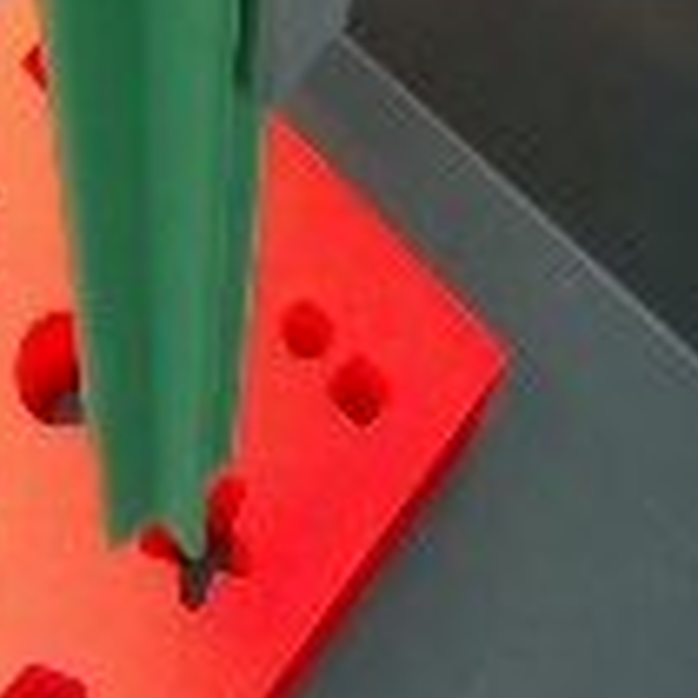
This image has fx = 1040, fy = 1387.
Is it the spot at (295, 395) or the spot at (222, 182) that's farther from the camera?
The spot at (295, 395)

Which lies at a shorter distance from the camera: the spot at (488, 588) or the spot at (249, 601)?
The spot at (249, 601)

quick q: the spot at (269, 581) farther from cam than the spot at (488, 116)?
No

Find the depth of the spot at (395, 668).
About 15.7in

